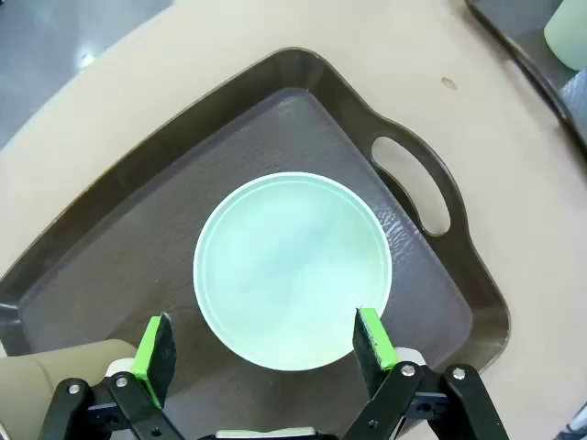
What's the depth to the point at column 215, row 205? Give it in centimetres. Roughly 24.8cm from the viewpoint.
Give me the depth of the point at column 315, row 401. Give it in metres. Depth: 0.226m.
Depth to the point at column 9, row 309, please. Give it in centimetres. It's about 24.4cm away.
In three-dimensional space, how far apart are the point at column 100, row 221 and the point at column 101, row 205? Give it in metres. approx 0.015m
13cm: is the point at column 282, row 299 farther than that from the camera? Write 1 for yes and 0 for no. 1
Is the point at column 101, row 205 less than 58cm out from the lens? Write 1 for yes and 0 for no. 1
